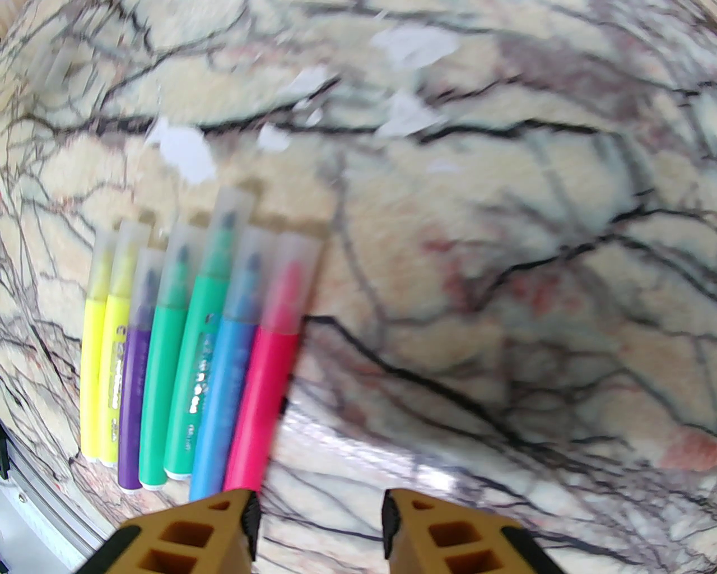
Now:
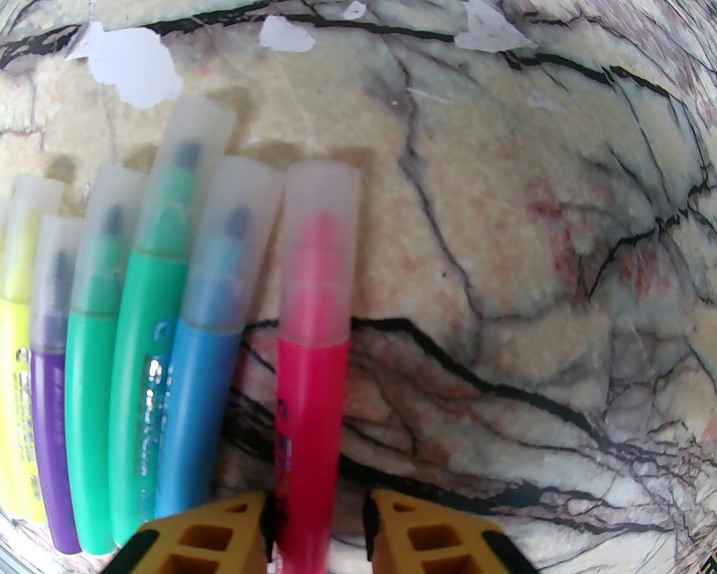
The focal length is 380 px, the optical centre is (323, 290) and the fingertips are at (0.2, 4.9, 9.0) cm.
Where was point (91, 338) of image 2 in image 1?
[169, 321]
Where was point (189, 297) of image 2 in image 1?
[227, 301]
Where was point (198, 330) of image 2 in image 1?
[231, 320]
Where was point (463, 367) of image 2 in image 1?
[371, 352]
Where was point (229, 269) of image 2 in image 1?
[249, 288]
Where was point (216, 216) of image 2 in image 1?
[241, 257]
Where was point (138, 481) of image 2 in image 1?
[189, 417]
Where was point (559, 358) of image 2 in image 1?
[452, 355]
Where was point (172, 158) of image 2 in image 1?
[220, 223]
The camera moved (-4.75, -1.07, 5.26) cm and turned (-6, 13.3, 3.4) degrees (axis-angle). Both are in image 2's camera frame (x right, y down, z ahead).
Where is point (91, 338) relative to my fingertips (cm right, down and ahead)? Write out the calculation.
Match in image 1: (169, 321)
Lens distortion: too large to triangulate
Depth ≈ 7.6 cm
Right of the camera ≈ -5.5 cm
Down from the camera ≈ 1.2 cm
Offset = (right, down, depth) − fingertips = (-5.5, 1.2, 7.6) − (0.2, 4.9, 9.0) = (-5.7, -3.7, -1.4) cm
Between the fingers? no
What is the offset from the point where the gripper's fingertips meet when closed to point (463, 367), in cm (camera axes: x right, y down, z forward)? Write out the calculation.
Match in image 1: (371, 352)
Lens distortion: small
With the camera's turn undone = (371, 352) rotated by (6, -13.3, -3.4) degrees = (285, 311)
Shift in x = 285 − 463 = -178 px
Pixels from centre = 285 − 323 = -38 px
Depth = (focal length × move right − pixels from centre × move ahead) / shift = (380 × (-4.75) − (-38) × 5.26) / (-178) = (-1805 − (-199.88)) / (-178) = -1605.12 / (-178) = 9.0 cm
Right of the camera ≈ 3.6 cm
Down from the camera ≈ 2.0 cm
Offset = (right, down, depth) − fingertips = (3.6, 2.0, 9.0) − (0.2, 4.9, 9.0) = (3.4, -2.9, 0.0) cm
Between the fingers? no
